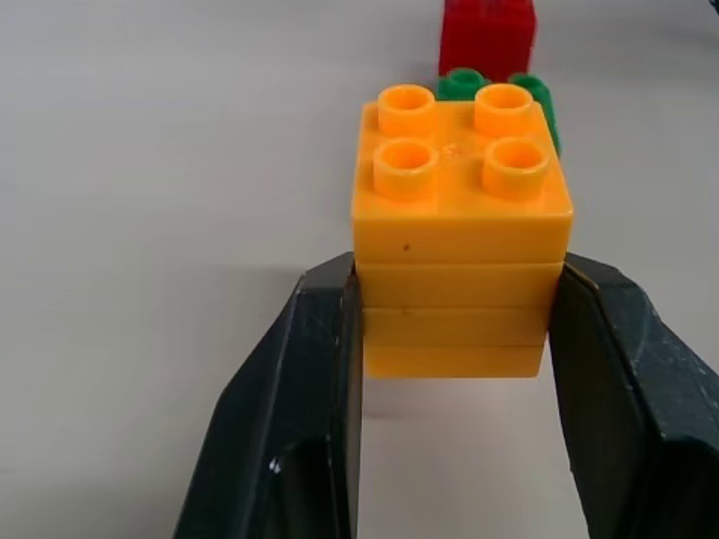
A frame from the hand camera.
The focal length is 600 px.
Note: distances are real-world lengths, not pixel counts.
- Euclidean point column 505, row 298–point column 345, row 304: 2.6 cm
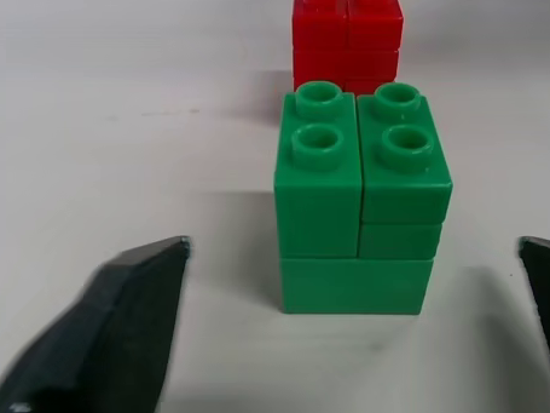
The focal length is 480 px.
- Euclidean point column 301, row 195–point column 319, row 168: 0.6 cm
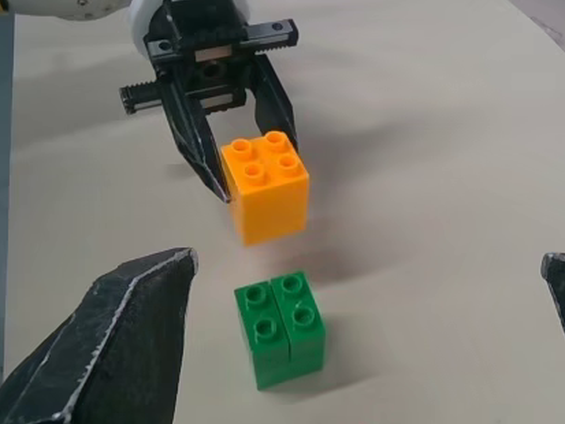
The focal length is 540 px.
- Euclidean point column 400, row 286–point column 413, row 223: 4.1 cm
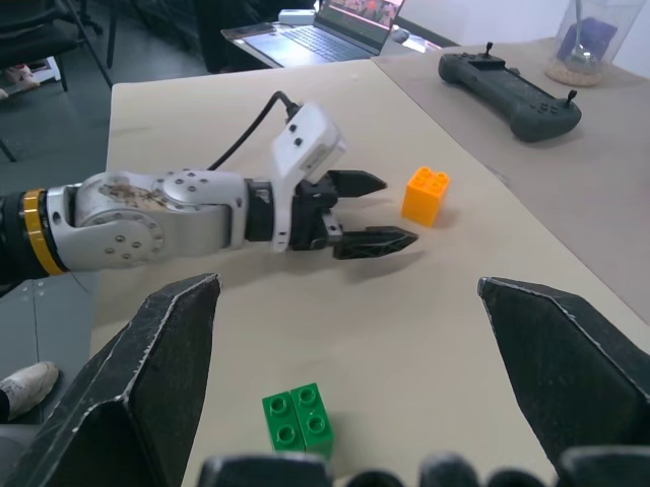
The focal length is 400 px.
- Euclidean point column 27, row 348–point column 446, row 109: 112.5 cm
